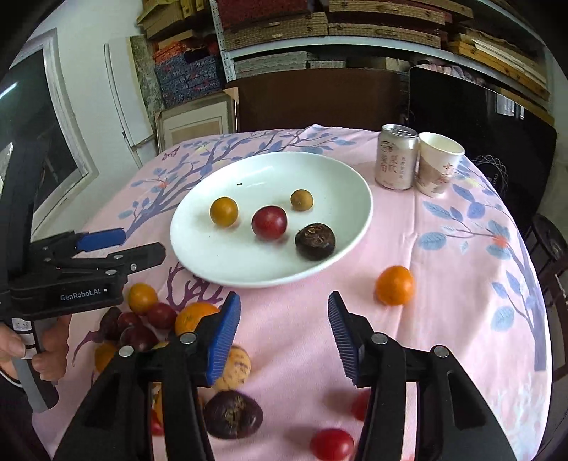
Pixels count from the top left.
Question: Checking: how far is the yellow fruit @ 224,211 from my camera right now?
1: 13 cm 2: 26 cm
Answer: 2: 26 cm

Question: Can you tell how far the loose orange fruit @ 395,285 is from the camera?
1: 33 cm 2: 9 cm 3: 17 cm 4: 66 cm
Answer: 3: 17 cm

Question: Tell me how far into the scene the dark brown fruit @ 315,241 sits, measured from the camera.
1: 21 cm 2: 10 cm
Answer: 1: 21 cm

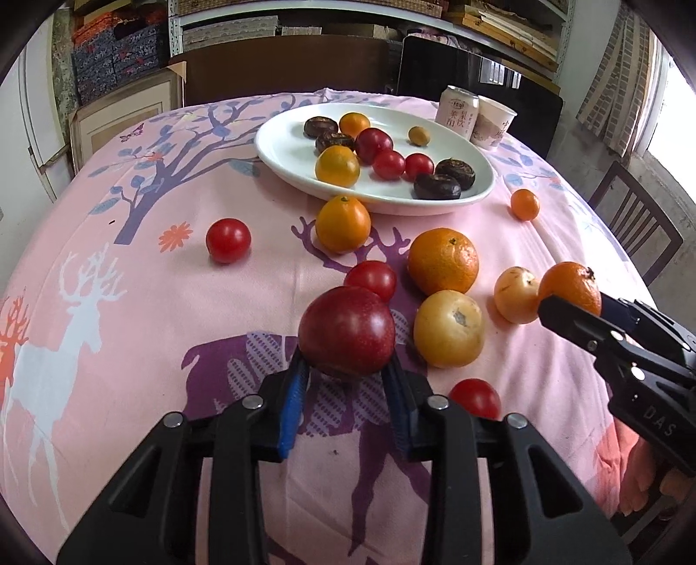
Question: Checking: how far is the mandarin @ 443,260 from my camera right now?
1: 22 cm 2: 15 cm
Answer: 2: 15 cm

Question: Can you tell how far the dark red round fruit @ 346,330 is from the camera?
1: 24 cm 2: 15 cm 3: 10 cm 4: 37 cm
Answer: 3: 10 cm

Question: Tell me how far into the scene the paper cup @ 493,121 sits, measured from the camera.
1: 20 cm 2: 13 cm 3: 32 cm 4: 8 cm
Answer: 3: 32 cm

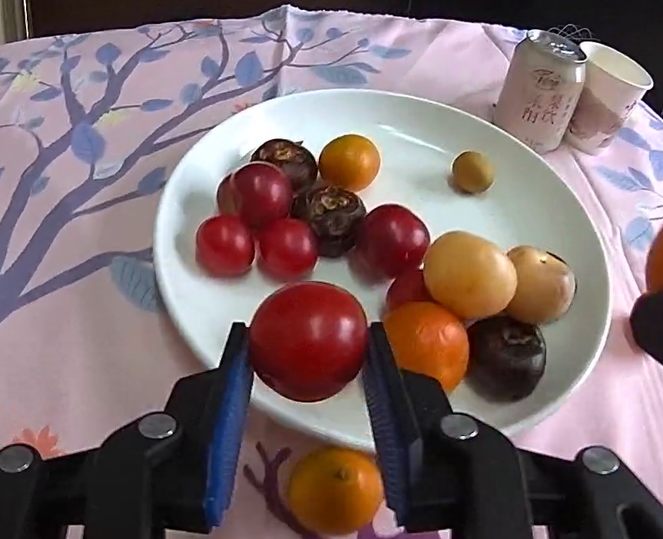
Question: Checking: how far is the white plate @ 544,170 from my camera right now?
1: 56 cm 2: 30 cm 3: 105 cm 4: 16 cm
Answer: 2: 30 cm

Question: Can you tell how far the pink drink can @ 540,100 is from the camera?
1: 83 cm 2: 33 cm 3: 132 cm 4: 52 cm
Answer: 2: 33 cm

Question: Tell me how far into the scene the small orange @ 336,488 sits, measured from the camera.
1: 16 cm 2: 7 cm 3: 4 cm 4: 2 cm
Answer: 1: 16 cm

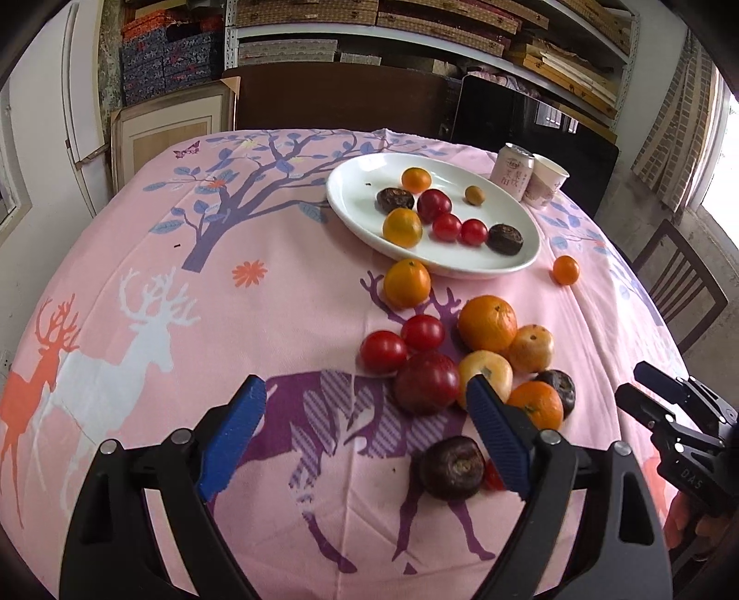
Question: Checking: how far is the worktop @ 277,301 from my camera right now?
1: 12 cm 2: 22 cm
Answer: 2: 22 cm

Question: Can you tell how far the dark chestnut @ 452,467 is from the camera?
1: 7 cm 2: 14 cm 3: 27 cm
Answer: 2: 14 cm

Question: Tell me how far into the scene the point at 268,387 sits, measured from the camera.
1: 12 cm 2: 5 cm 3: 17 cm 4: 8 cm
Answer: 3: 17 cm

